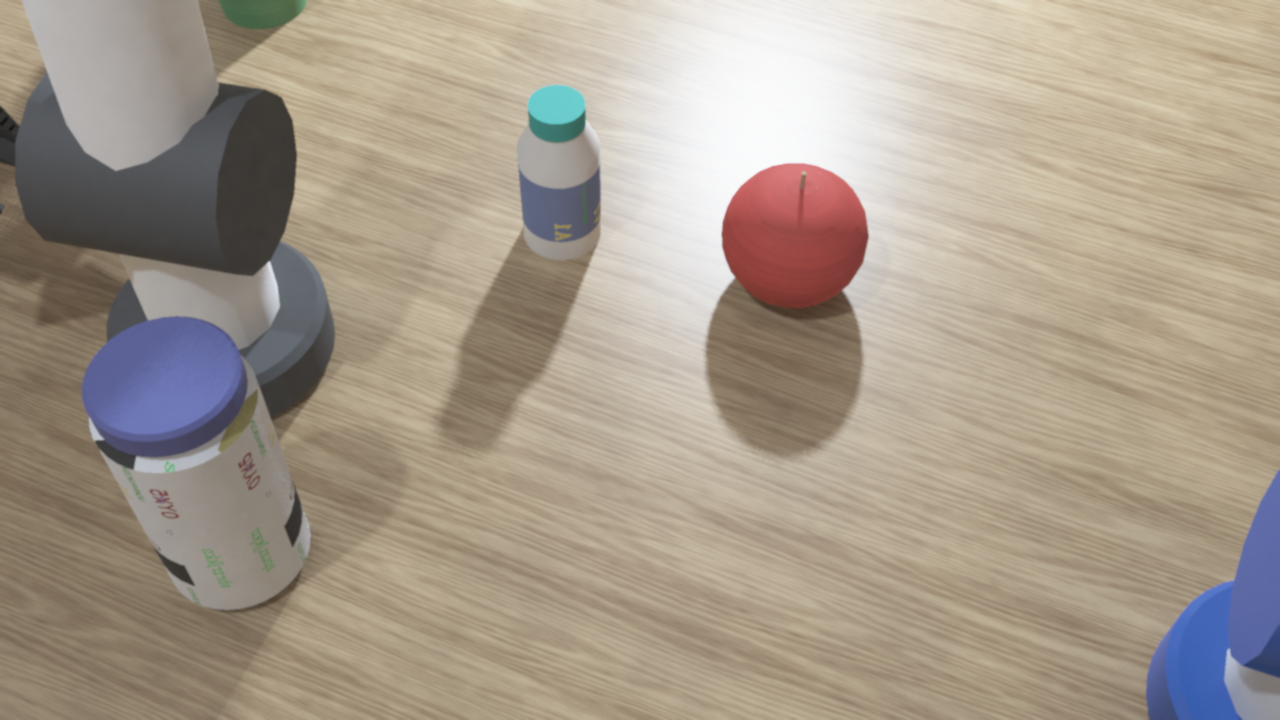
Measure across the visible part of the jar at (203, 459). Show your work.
Physical size: about 6.4 cm
Edge pixels: (129, 502), (271, 422)
Apparent size = sqrt((271 - 129)^2 + (502 - 422)^2) = 163 px
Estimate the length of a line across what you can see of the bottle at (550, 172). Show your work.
Physical size: about 4.3 cm
Edge pixels: (519, 174), (600, 170)
Apparent size = sqrt((600 - 519)^2 + (174 - 170)^2) = 81 px
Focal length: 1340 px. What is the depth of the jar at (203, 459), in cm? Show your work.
Distance = focal length * physical size / apparent size = 1340 * 6.4 / 163 = 52.6 cm
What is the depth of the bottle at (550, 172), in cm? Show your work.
Distance = focal length * physical size / apparent size = 1340 * 4.3 / 81 = 71.1 cm
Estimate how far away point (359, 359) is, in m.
0.711
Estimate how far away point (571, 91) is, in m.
0.698
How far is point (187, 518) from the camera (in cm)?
55.0
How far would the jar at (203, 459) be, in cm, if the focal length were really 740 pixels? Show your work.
Distance = focal length * physical size / apparent size = 740 * 6.4 / 163 = 29.1 cm
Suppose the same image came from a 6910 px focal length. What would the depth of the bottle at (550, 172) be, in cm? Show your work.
Distance = focal length * physical size / apparent size = 6910 * 4.3 / 81 = 366.8 cm
